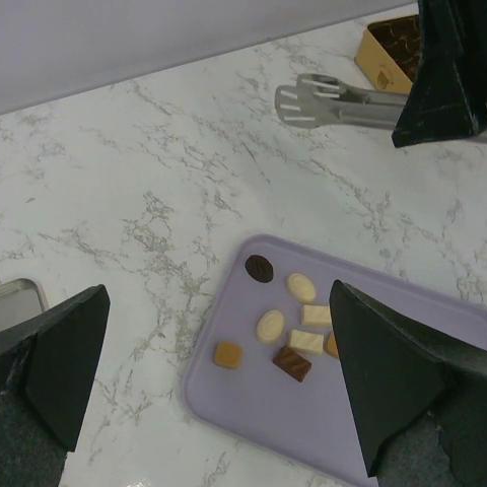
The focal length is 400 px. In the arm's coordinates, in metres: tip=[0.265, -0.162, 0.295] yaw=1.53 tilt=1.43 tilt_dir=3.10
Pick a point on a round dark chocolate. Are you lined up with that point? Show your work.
Round dark chocolate: pixel (258, 266)
Spot straight below the gripper: (217, 413)
Offset right in the picture ≈ 0.045 m
Offset up in the picture ≈ 0.155 m
Picture right, in the arm's axes = (cos(yaw), sin(yaw)) = (cos(1.53), sin(1.53)) = (0.041, 0.999)
Picture up, in the arm's axes = (-sin(yaw), cos(yaw)) = (-0.999, 0.041)
Move = offset right × picture right + offset up × picture up = 0.045 × (0.041, 0.999) + 0.155 × (-0.999, 0.041) = (-0.153, 0.051) m
Goal = tip + move = (0.265, -0.162) + (-0.153, 0.051) = (0.112, -0.111) m
Length of the move = √((-0.153)² + 0.051²) = 0.161 m
Lined up (within 0.02 m)? 0.161 ≥ 0.02, so no
